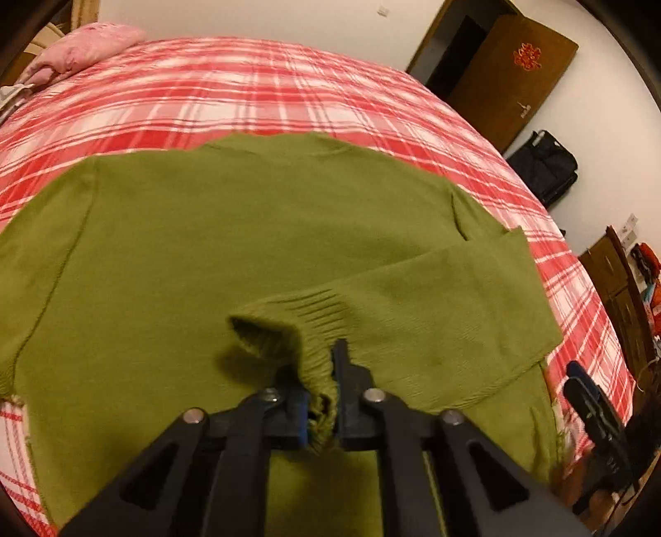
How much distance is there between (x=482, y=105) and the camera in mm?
1638

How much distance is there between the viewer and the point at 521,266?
0.210m

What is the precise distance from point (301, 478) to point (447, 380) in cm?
9.6

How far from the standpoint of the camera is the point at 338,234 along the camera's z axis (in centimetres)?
15.9

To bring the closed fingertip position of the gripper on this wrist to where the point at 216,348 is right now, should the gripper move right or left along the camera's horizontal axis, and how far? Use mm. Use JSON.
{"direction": "left", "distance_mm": 48}

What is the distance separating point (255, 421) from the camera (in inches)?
2.54

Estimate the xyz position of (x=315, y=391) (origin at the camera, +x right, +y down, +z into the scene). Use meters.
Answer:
(-0.003, 0.041, 0.086)

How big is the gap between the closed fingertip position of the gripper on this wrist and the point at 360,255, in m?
0.060

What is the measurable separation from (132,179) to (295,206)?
0.400 feet

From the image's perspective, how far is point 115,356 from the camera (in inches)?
3.20

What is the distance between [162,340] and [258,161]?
0.148 metres

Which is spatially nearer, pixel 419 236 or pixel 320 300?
pixel 320 300

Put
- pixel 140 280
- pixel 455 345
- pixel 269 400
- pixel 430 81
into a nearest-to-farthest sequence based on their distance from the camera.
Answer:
pixel 269 400
pixel 140 280
pixel 455 345
pixel 430 81

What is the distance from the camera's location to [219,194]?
14.8 cm

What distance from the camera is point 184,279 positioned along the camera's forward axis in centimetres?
11.4

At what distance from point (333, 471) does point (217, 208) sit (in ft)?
0.519

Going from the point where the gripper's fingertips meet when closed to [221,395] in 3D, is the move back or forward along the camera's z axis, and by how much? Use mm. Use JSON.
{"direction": "back", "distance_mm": 37}

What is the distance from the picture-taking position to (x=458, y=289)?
0.524ft

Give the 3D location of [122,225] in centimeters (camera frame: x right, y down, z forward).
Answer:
(-12.1, -3.3, 11.2)

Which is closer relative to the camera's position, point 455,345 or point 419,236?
point 455,345

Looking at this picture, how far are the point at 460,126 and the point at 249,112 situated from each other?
61.3cm

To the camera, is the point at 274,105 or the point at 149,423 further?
the point at 274,105

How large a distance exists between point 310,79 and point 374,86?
0.661 ft

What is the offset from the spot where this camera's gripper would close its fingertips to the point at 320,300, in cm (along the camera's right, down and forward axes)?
(-0.2, -2.5, -0.9)

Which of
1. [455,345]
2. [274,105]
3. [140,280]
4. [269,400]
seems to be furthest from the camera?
[274,105]

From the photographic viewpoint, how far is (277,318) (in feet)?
0.342

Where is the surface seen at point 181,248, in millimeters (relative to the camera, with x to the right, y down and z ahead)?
(-78, -17, 121)
